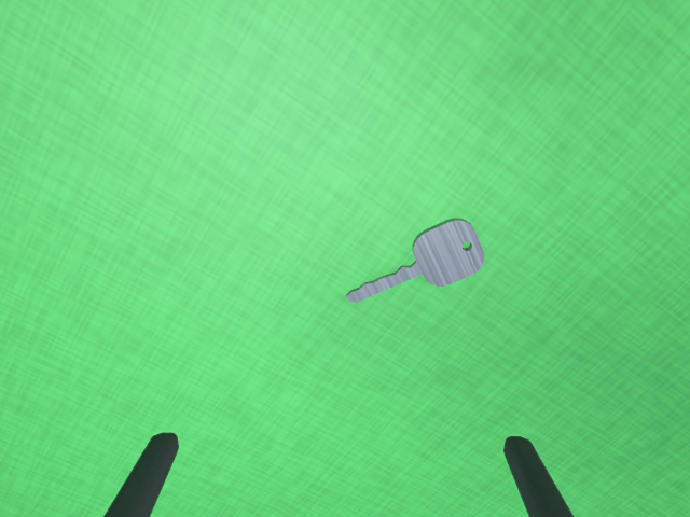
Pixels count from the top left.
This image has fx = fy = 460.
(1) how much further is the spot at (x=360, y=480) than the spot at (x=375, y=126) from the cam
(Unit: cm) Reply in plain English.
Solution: 7.5 centimetres farther.
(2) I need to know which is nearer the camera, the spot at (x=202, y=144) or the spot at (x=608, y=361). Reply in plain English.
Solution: That's the spot at (x=202, y=144).
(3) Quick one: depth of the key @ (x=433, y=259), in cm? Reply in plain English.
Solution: 18.9 centimetres from the camera.
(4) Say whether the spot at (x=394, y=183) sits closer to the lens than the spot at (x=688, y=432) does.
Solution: Yes
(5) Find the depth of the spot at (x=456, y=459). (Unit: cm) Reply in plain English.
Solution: It's about 24.0 centimetres away.
